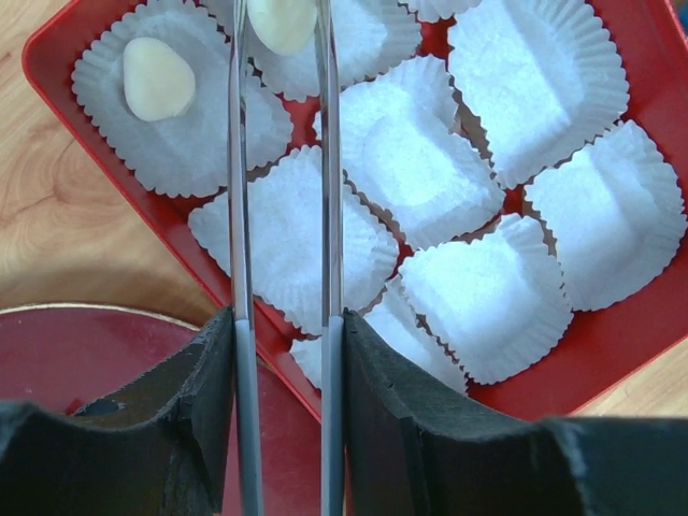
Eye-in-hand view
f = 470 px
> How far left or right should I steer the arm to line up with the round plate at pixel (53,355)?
12.5 centimetres left or so.
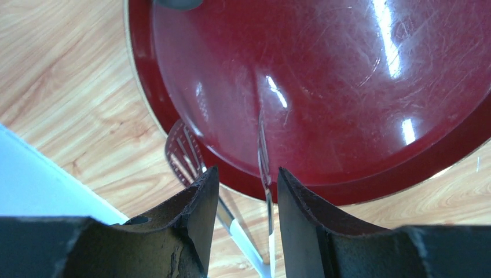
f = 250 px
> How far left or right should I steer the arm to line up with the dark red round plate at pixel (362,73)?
9.2 centimetres right or so.
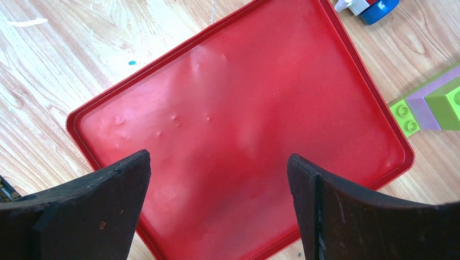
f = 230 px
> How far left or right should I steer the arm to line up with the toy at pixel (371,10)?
12.3 centimetres right or so.
